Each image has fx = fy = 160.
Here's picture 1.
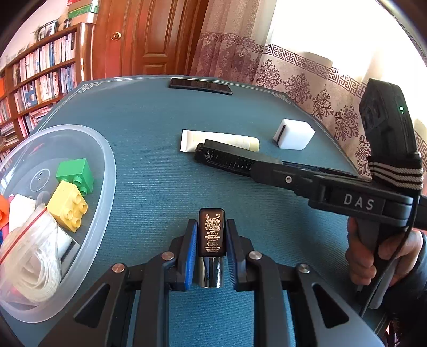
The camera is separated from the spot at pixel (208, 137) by 20.3cm.
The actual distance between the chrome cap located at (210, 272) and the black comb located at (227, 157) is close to 11.7cm.
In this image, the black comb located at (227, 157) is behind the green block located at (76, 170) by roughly 6.5cm.
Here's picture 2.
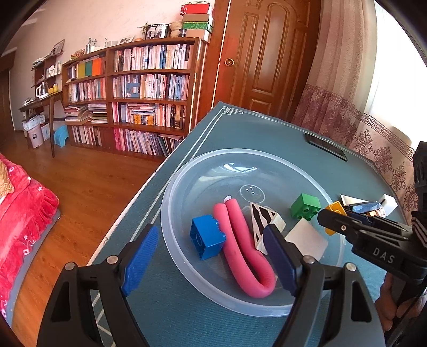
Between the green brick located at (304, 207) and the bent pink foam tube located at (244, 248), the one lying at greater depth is the green brick.
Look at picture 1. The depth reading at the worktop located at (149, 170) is 16.8cm.
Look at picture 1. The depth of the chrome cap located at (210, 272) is 9.8cm.
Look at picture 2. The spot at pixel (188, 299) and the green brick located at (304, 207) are 17.0cm apart.
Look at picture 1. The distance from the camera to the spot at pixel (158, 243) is 12.0cm.
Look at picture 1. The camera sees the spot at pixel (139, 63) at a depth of 87.5cm.
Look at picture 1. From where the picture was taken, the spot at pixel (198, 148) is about 18.0cm away.
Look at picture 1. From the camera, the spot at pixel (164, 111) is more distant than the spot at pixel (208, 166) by 7.3cm.
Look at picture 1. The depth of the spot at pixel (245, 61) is 61.6cm.
